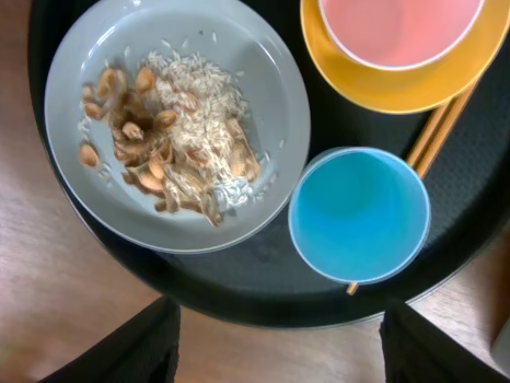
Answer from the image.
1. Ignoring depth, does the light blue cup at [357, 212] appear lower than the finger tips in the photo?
no
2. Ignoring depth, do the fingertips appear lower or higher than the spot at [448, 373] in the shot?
higher
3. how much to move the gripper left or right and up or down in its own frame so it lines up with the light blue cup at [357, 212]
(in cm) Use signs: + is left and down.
[-6, 6]
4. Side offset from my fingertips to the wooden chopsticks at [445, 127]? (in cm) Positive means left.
-12
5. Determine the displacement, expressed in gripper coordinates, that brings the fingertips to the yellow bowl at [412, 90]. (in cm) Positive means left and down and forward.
[-8, -3, 15]
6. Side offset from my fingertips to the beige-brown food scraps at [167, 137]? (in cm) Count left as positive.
8
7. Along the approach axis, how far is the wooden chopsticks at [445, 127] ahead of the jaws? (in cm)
18
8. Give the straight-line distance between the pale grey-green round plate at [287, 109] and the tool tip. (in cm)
19
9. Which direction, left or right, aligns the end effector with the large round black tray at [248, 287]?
left
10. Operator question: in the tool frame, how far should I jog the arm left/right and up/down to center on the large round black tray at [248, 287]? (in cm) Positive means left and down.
[3, 13]
